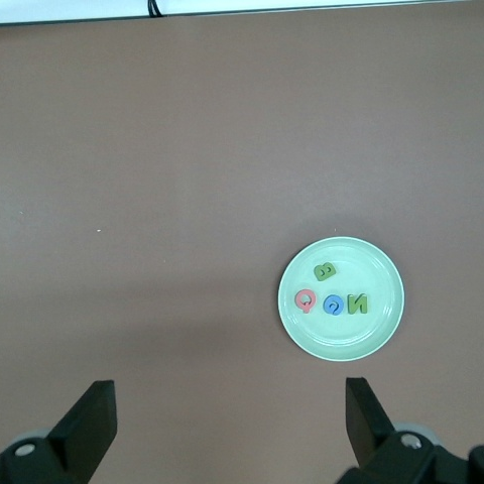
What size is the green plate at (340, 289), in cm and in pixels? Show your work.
Actual span ≈ 19.7 cm
Edges: (278, 298), (403, 298)
Span in pixels = 403 − 278 = 125 px
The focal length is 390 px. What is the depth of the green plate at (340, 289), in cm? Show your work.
Distance = focal length × actual span / span in pixels = 390 × 19.7 / 125 = 61.5 cm
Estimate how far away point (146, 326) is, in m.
0.65
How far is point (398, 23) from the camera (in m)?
0.62
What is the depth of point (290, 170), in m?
0.63
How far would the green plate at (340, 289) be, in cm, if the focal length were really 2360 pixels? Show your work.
Distance = focal length × actual span / span in pixels = 2360 × 19.7 / 125 = 371.9 cm
